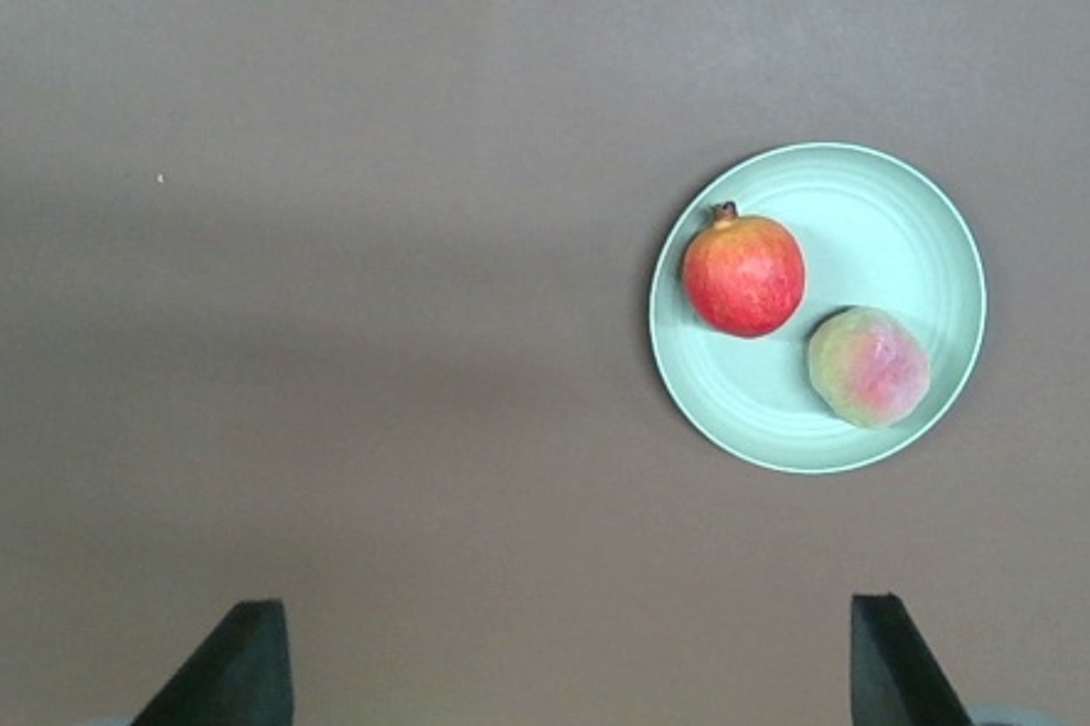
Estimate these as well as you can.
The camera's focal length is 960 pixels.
> If both were equally far from the lens, would the green plate near (x=887, y=244) block more of the view behind it than the fruit near (x=744, y=257)?
Yes
> Holding which one near the lens would let the robot see less of the scene, the fruit near (x=744, y=257) or the green plate near (x=887, y=244)?
The green plate
